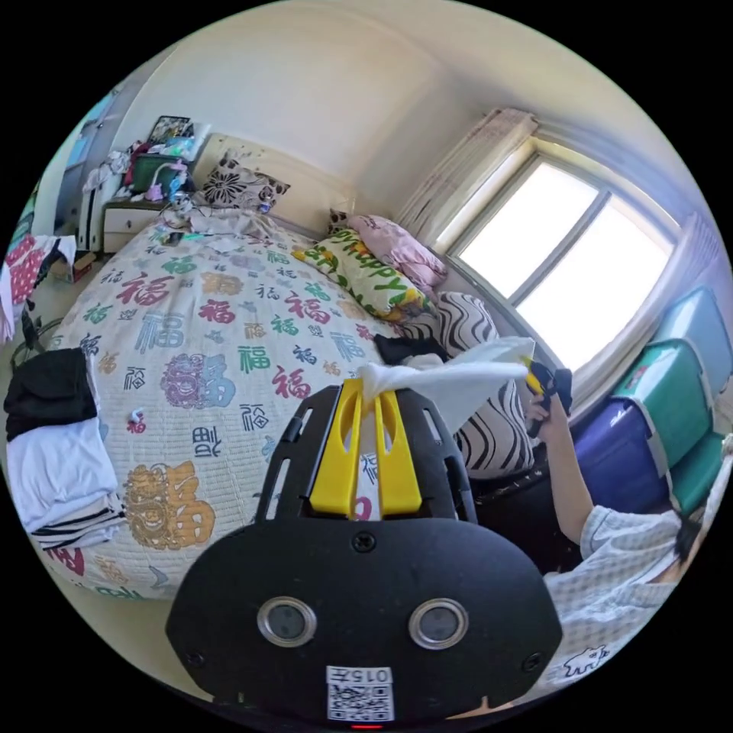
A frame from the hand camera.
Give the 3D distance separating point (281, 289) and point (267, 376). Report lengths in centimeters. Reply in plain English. As the crow flies, point (281, 289) to point (267, 376) is 48.9 centimeters.
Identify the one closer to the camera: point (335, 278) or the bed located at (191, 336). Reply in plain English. Between point (335, 278) and the bed located at (191, 336), the one that comes first in depth is the bed located at (191, 336).
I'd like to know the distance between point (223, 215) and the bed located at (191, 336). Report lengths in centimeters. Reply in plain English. Taking depth into account, point (223, 215) and the bed located at (191, 336) are 104.9 centimeters apart.
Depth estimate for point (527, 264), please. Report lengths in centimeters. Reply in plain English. Looking through the camera, point (527, 264) is about 114.2 centimeters away.
